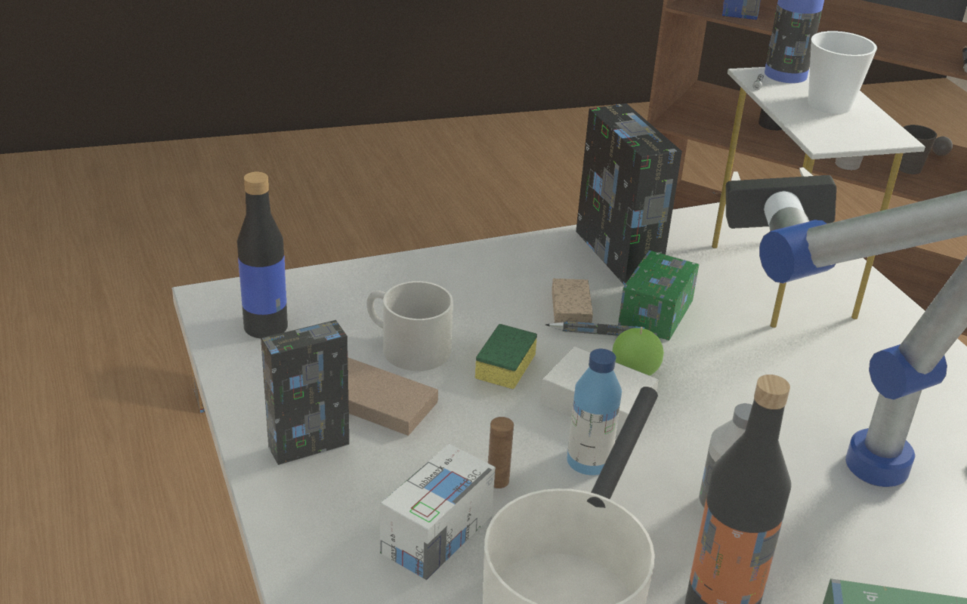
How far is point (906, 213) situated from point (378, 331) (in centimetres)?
72.8

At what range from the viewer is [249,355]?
5.186 feet

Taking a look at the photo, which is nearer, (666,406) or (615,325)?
(666,406)

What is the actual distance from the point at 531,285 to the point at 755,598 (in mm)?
673

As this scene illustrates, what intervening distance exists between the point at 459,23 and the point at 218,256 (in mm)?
1246

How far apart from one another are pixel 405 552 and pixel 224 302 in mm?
565

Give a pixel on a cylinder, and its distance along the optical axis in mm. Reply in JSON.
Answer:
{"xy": [501, 449], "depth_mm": 1357}

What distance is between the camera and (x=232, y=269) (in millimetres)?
3380

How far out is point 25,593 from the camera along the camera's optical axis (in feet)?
7.778

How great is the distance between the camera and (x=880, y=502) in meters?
1.404

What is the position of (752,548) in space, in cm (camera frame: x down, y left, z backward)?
(23.9, -26.0, -115.2)

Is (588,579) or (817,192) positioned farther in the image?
(817,192)

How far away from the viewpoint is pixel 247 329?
161.5 cm

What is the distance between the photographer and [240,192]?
3748 mm

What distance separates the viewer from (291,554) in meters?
1.290

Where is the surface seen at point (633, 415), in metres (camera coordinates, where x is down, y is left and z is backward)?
(0.127, -0.168, -1.331)

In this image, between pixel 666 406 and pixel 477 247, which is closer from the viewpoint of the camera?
pixel 666 406

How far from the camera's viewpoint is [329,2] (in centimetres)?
390.4
